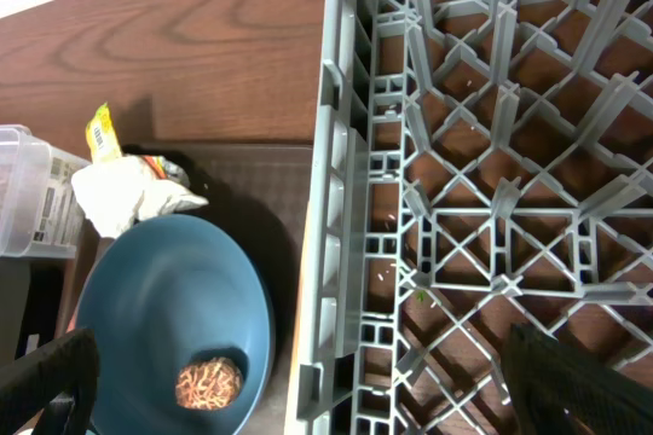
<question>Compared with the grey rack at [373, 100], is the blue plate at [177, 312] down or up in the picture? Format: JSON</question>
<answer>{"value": "down"}</answer>
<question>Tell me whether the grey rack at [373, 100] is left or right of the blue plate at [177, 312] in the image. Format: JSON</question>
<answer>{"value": "right"}</answer>
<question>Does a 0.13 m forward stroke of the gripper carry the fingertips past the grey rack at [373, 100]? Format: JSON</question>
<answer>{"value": false}</answer>
